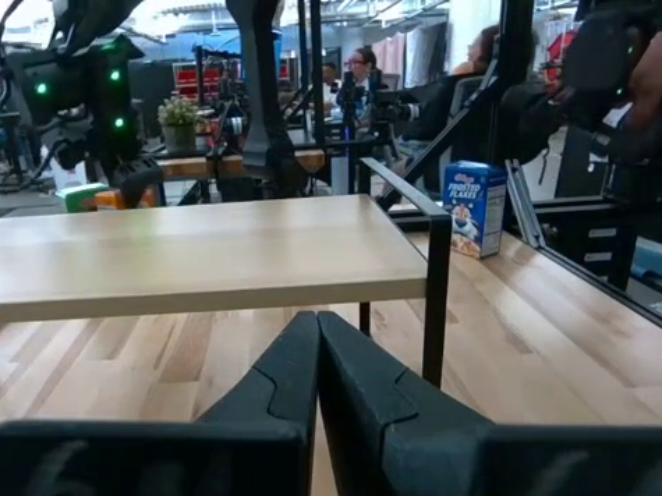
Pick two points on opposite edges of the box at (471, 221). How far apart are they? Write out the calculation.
Real size ~ 13.2 cm
Endpoints: (469, 255), (477, 163)
Apparent size = sqrt((477 - 469)**2 + (255 - 163)**2) = 92 px
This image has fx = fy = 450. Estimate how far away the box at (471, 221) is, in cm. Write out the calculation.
Distance from the camera = focal length * real size / apparent size = 450 * 13.2 / 92 = 64.6 cm
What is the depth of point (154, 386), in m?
0.416
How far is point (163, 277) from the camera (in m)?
0.265
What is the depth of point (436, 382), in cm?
26.7
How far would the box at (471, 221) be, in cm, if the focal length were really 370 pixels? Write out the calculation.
Distance from the camera = focal length * real size / apparent size = 370 * 13.2 / 92 = 53.1 cm
